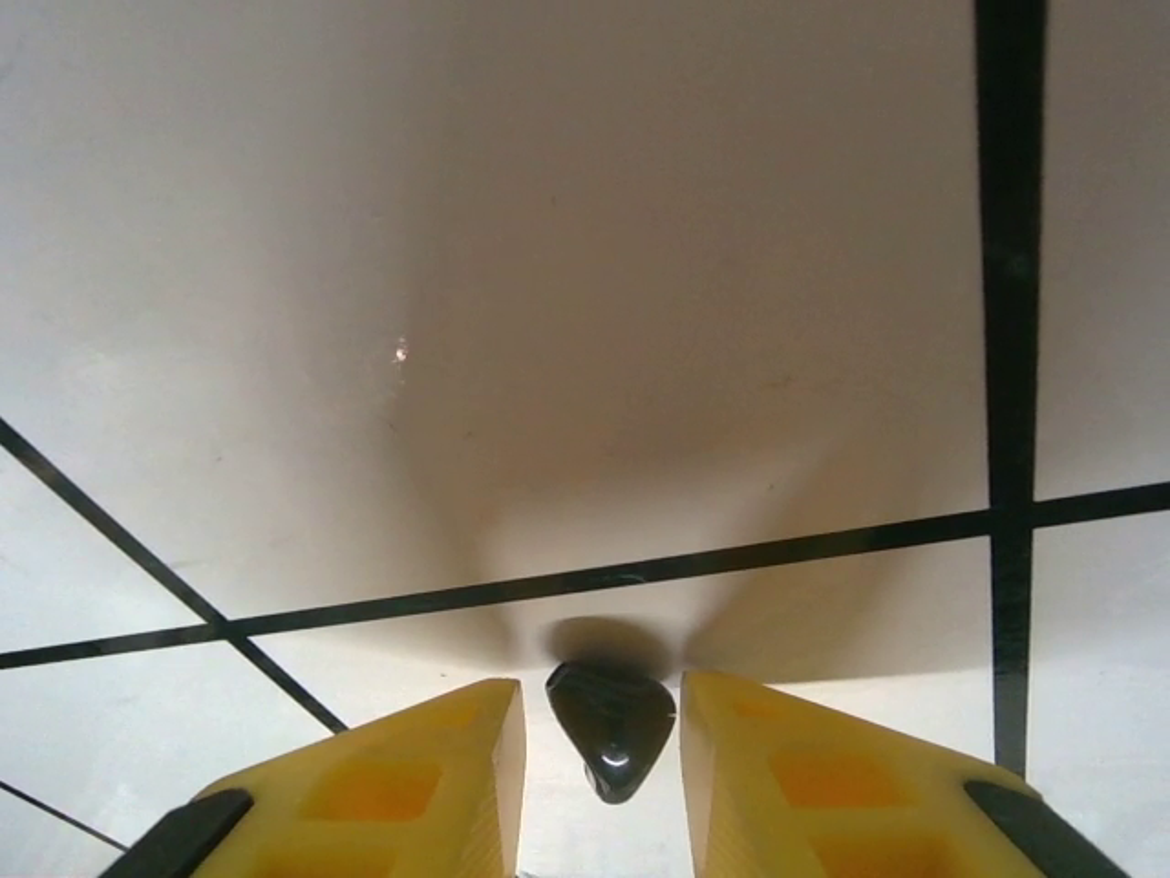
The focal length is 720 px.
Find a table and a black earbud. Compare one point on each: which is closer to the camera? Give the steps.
Table: pixel (551, 275), depth ≈ 5.8 cm
Black earbud: pixel (613, 730), depth ≈ 8.9 cm
Comparison: 5.8 < 8.9
Answer: table
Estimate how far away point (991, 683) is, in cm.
9.0
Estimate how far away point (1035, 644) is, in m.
0.08
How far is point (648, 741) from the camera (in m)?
0.09
